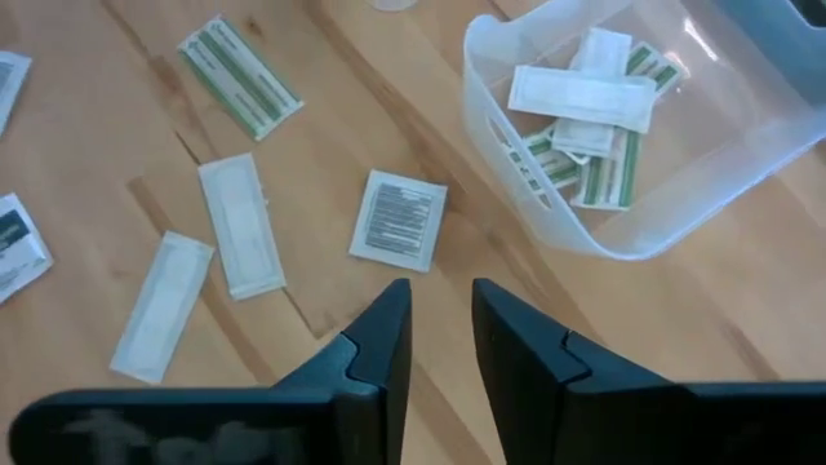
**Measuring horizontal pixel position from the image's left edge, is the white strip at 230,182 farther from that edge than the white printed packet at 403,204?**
No

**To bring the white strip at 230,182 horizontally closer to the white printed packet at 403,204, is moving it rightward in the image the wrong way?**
No

